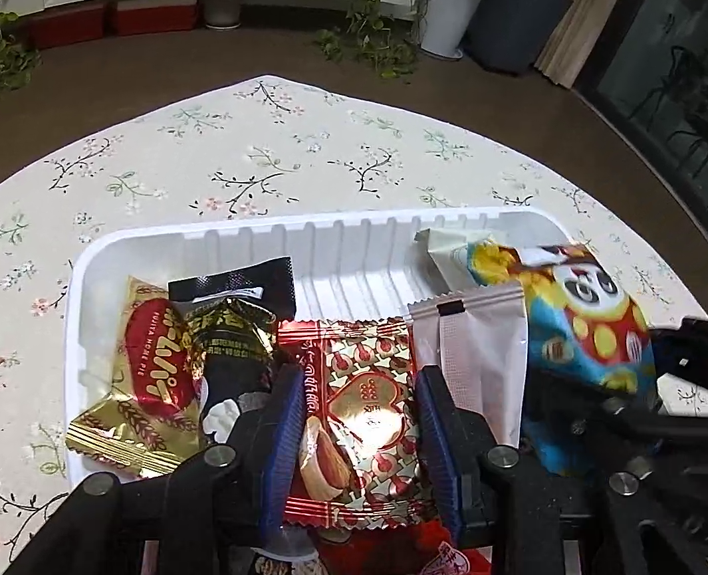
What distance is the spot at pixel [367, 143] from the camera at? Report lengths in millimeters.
~328 mm
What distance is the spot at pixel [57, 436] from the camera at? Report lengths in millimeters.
~144 mm
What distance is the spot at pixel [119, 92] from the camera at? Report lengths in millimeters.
~1076 mm
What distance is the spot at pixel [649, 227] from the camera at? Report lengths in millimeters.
~1547 mm
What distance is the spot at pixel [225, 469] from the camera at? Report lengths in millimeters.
~76 mm
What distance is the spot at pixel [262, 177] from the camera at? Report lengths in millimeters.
~273 mm
